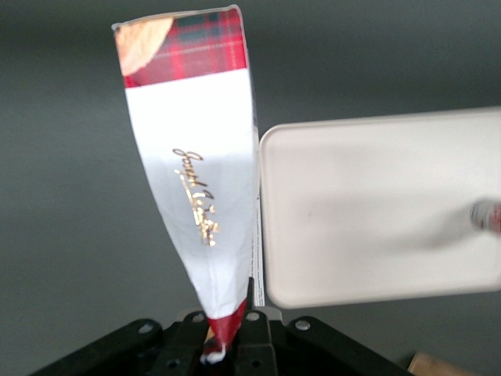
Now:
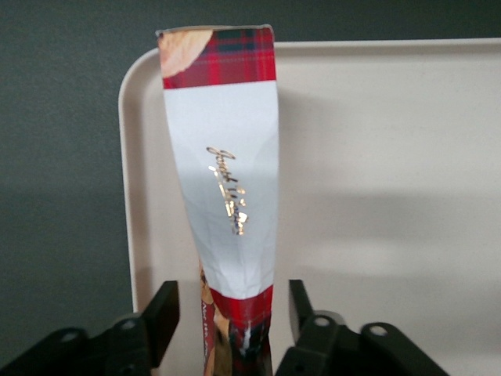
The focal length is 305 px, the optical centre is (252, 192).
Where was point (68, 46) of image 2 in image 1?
hidden
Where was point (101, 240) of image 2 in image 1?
hidden
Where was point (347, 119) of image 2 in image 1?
[351, 149]
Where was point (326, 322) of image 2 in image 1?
on the gripper
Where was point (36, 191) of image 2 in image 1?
hidden
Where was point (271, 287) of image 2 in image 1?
moved
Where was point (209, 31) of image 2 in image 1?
moved
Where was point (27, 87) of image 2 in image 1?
hidden
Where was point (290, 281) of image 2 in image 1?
on the gripper
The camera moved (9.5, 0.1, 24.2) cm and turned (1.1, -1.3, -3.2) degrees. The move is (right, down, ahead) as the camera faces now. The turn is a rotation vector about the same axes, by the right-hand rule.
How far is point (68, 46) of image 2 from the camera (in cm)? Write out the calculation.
In image 1: hidden, so can't triangulate
Depth ≈ 18.1 cm
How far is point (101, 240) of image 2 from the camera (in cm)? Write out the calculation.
In image 1: hidden, so can't triangulate
Depth ≈ 19.4 cm
